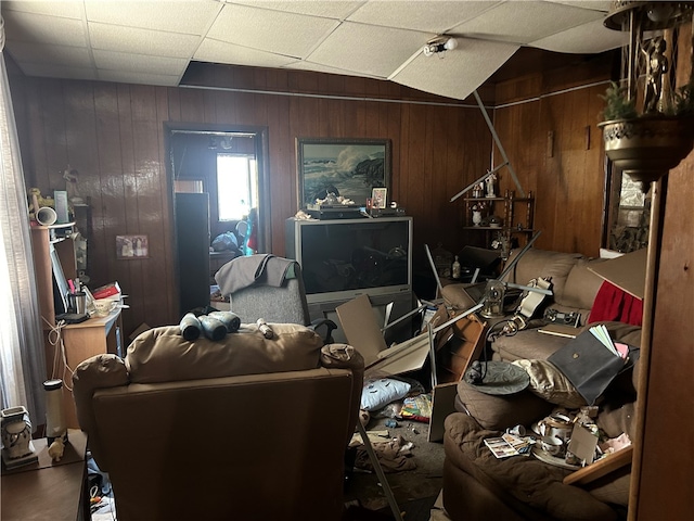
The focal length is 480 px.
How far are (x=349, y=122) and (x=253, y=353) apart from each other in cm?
346

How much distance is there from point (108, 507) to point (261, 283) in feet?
5.62

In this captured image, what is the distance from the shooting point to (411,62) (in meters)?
3.23

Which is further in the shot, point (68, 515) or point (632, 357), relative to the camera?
point (632, 357)

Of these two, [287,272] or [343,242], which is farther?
[343,242]

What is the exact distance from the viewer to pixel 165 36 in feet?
8.96

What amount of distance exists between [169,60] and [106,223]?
1518 millimetres

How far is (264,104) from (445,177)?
6.74 ft

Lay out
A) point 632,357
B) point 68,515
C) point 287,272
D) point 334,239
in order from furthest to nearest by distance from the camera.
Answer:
point 334,239 > point 287,272 > point 632,357 > point 68,515

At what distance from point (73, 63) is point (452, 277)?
367 cm

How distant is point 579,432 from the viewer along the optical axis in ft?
6.95

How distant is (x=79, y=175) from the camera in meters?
3.85

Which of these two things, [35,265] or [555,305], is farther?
[555,305]

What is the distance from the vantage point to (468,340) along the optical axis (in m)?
3.70

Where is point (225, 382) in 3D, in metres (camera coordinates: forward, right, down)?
(1.64, -0.42, 0.42)

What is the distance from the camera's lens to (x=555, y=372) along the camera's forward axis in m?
2.47

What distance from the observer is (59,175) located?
12.4 ft

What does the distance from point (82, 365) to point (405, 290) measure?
132 inches

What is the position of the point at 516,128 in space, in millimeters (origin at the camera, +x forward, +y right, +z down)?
(4965, 1772, -1376)

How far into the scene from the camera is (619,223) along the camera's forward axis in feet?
13.0

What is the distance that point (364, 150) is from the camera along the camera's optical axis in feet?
15.7

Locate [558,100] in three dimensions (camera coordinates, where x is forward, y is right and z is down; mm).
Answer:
(4449, 1984, -1497)

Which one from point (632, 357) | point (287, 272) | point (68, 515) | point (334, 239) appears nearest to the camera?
point (68, 515)
